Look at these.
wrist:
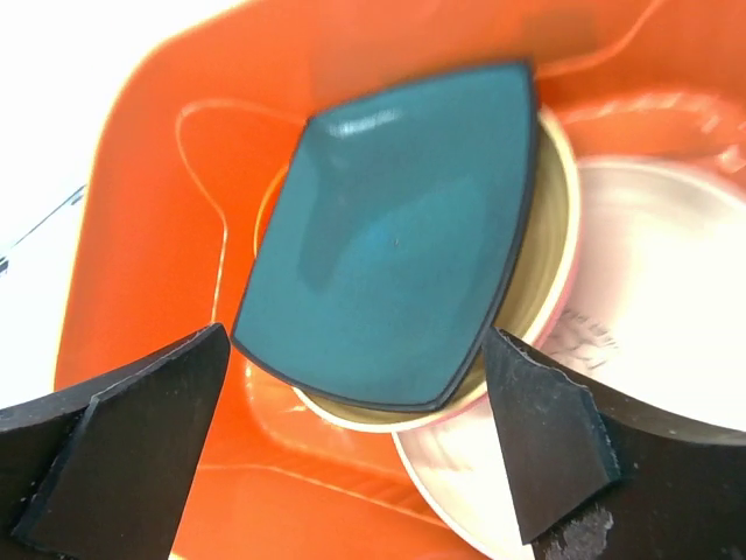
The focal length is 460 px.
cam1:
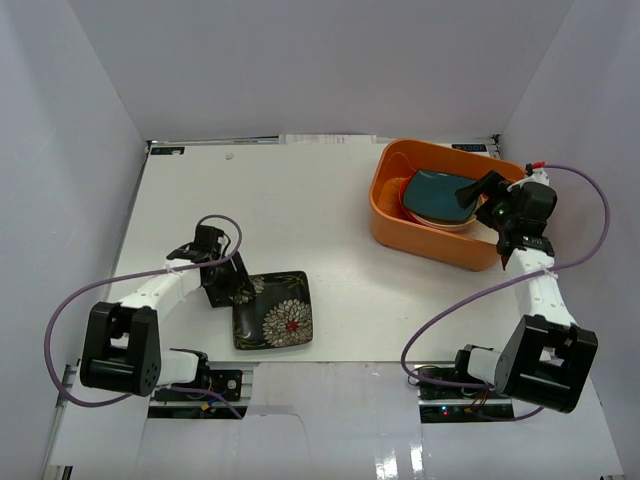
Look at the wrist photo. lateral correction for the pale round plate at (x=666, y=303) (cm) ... right: 15
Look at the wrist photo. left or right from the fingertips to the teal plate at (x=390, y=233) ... right
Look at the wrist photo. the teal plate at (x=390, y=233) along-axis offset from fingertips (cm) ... 10
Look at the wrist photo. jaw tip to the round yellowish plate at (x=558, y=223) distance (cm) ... 11
